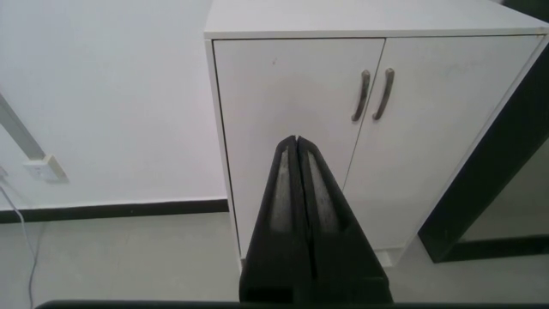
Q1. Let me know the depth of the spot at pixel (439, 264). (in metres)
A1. About 0.867 metres.

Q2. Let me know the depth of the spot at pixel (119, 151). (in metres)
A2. About 0.767 metres.

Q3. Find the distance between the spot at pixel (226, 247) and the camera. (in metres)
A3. About 0.885 metres.

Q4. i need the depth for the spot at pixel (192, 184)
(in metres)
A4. About 0.877 metres.

